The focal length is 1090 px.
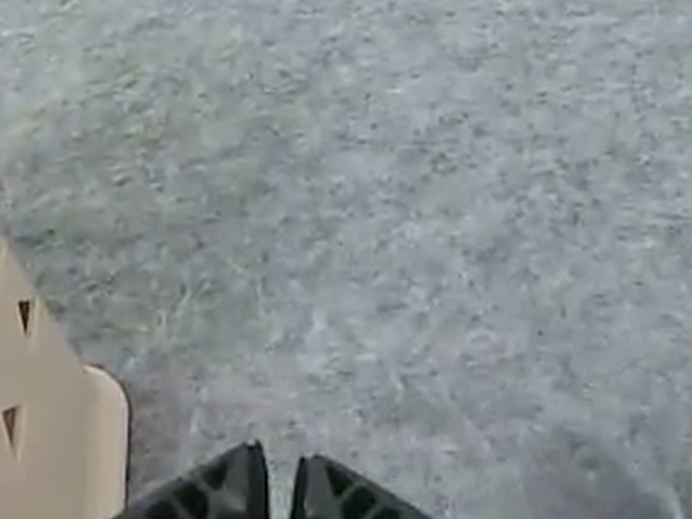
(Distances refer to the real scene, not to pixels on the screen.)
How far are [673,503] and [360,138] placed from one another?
11.9 cm

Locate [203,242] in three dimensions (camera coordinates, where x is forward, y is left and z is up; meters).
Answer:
(0.270, 0.035, 0.004)

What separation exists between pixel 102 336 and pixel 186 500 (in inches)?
5.89

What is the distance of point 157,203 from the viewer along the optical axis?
0.928ft

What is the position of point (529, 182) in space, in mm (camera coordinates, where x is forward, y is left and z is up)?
(250, -42, 18)

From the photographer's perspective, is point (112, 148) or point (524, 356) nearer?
point (524, 356)

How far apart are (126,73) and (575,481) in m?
0.182

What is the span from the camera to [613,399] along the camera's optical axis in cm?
21.3

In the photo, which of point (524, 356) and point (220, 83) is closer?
point (524, 356)

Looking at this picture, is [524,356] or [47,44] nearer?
[524,356]

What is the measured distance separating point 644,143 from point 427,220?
51 millimetres

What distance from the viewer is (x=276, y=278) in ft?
0.839

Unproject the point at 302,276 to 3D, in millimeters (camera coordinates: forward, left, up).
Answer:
(254, 10, -4)

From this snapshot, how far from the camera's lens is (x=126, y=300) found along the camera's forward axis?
267 mm

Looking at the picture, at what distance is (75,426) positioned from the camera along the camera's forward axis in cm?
23.1

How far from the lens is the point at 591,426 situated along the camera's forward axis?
0.211m

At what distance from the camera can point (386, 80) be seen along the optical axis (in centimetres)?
28.3

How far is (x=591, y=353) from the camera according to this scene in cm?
22.0

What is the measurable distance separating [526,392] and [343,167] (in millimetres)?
80

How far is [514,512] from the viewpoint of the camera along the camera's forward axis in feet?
0.675

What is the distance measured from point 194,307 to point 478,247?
69 mm
